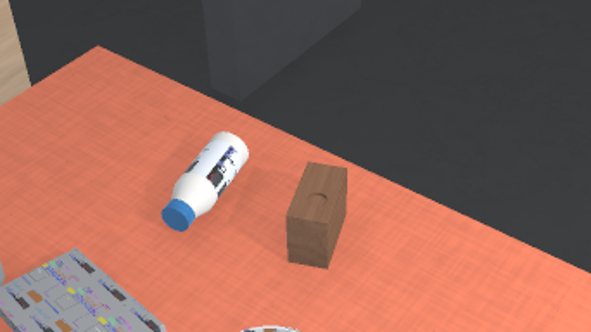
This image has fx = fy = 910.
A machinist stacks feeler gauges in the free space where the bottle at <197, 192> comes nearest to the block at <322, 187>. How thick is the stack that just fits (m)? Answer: 0.081
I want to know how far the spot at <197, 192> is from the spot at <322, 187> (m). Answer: 0.125
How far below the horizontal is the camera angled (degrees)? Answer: 42
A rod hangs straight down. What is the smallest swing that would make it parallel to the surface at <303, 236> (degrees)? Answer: 0
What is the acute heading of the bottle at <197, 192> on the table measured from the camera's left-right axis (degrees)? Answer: 65
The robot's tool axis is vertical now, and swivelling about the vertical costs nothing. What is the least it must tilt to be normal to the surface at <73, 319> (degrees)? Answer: 16
